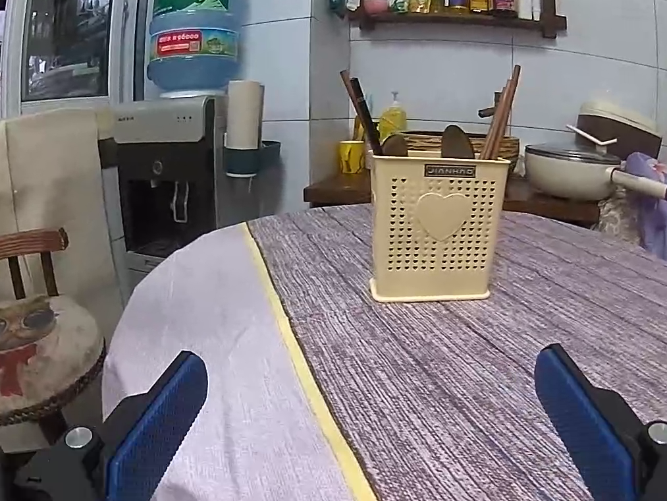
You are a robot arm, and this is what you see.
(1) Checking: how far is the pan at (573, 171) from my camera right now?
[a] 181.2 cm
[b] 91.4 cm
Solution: [b] 91.4 cm
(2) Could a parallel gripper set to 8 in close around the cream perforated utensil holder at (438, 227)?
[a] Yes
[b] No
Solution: [a] Yes
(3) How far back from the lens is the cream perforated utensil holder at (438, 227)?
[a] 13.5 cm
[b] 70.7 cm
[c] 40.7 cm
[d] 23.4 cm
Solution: [c] 40.7 cm
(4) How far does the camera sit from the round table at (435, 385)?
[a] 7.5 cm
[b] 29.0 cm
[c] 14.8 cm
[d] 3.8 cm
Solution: [b] 29.0 cm
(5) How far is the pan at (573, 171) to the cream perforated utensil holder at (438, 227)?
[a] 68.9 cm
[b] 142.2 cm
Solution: [a] 68.9 cm
